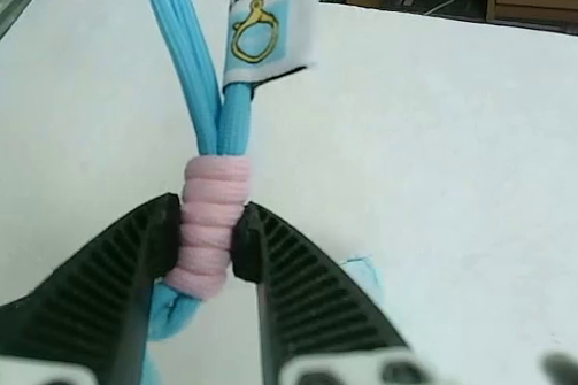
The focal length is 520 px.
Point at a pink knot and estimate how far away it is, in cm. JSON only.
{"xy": [216, 179], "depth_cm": 13.0}
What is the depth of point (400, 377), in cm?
7.7
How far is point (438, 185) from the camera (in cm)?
33.4
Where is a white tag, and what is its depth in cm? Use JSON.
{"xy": [272, 7], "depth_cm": 12.5}
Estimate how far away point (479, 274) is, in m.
0.299
